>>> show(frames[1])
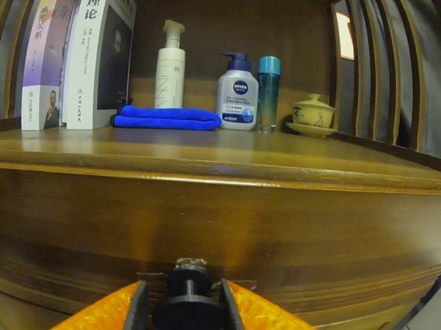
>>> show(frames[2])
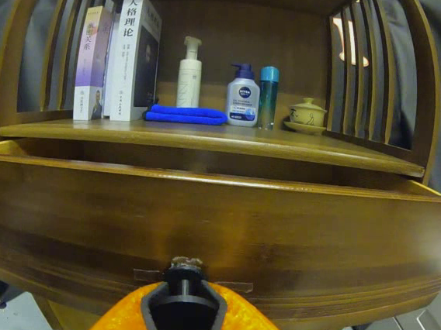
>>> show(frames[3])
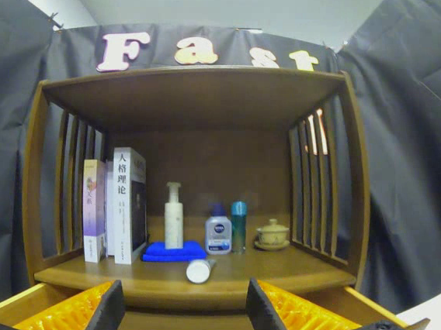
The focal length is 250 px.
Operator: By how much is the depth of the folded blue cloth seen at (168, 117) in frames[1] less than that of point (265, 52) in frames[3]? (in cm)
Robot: 86.1 centimeters
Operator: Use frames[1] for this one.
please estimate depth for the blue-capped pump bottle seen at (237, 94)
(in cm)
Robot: Roughly 36.0 centimeters
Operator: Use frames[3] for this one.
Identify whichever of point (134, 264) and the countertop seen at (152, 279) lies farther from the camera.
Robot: Point (134, 264)
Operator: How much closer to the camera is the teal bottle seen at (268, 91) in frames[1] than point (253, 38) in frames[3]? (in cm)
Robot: 81.5 centimeters
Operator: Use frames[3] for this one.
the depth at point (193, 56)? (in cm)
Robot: Roughly 113.3 centimeters
